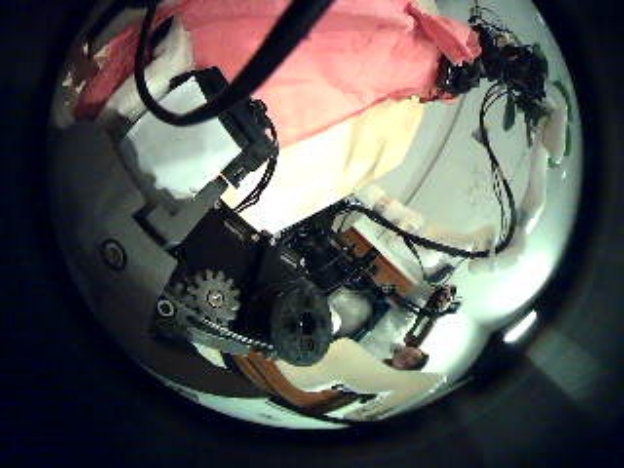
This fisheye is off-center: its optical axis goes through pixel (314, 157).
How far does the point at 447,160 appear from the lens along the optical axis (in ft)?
2.925

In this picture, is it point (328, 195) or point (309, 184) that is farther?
point (328, 195)

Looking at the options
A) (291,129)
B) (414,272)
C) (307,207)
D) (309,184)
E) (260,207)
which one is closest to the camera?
(291,129)

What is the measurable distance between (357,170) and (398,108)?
0.767 feet

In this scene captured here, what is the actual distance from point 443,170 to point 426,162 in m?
0.163

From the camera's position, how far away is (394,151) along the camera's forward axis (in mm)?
587

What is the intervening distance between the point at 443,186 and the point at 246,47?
4.730ft

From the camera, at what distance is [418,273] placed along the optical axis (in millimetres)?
1147

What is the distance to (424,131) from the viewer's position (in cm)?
100.2

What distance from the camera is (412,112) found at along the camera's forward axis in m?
0.503

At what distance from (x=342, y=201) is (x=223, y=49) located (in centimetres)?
63.5

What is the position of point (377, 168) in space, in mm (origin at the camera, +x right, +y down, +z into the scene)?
(246, 42, 550)

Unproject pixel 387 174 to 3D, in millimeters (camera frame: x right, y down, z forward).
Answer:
(726, 165, 1377)

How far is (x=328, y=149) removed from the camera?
0.293 m

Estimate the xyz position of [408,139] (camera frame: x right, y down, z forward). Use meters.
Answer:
(0.465, -0.091, 0.648)

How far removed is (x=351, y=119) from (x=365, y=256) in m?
0.405

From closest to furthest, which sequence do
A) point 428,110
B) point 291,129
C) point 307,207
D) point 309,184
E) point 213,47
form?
point 213,47
point 291,129
point 309,184
point 307,207
point 428,110

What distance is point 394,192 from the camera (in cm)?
134.2

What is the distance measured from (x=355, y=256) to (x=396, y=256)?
151.3 centimetres

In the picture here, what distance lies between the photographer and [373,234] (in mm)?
1618

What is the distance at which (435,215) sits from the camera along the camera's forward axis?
102.9 centimetres

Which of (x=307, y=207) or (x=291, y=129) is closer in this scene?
(x=291, y=129)

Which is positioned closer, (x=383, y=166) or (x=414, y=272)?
(x=383, y=166)
